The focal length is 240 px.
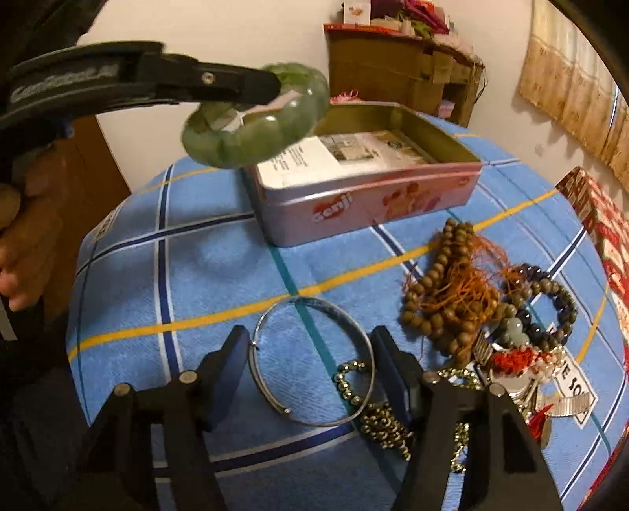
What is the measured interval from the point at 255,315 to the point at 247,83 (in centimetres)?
11.6

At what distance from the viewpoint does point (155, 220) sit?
17.0 centimetres

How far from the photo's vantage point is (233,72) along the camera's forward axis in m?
0.071

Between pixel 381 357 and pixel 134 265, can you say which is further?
pixel 134 265

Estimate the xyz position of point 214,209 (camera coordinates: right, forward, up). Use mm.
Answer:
(-75, 180, 47)

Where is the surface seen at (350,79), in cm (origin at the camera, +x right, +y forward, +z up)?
(23.9, 101.3, 104.3)

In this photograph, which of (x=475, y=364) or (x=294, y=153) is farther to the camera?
(x=294, y=153)

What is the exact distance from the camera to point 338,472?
7.8 cm

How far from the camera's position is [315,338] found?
121 millimetres

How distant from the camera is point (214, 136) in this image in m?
0.070

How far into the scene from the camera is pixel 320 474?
0.252 ft

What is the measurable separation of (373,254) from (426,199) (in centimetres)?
6.7

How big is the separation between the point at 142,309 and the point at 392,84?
1286mm

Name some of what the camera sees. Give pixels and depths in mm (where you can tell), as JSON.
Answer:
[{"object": "tin", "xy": [365, 200], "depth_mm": 148}, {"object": "dark bead bracelet", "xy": [558, 298]}, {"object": "thin silver bangle", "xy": [310, 299]}, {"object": "gold bead chain", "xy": [377, 421]}]

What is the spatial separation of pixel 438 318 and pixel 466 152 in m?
0.175

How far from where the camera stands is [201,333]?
4.64 inches

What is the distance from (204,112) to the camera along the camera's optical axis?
0.273ft

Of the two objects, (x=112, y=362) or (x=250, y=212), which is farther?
(x=250, y=212)
